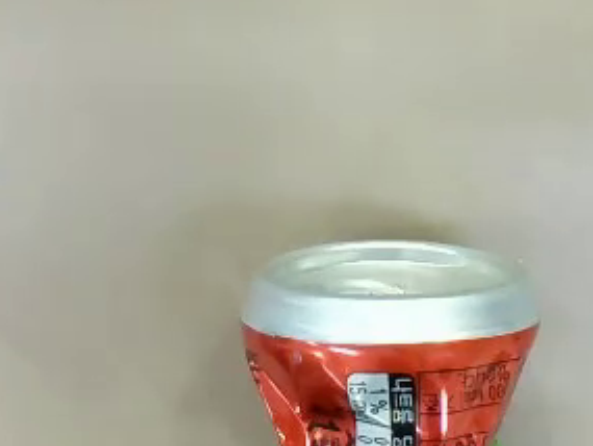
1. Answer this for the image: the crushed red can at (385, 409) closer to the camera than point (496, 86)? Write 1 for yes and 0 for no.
1
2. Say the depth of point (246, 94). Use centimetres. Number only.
14.9
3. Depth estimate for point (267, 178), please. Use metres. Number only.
0.151
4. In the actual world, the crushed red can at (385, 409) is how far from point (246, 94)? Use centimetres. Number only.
7.1
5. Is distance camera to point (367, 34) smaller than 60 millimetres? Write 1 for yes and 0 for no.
0
